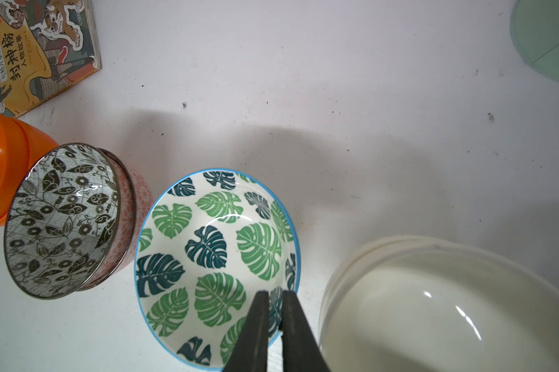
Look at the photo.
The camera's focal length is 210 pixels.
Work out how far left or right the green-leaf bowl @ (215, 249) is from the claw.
left by 2.0 inches
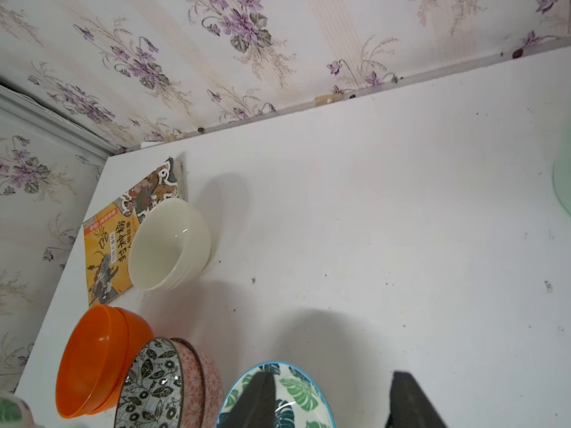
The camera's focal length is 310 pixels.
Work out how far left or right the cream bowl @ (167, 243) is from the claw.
left by 9.0 inches
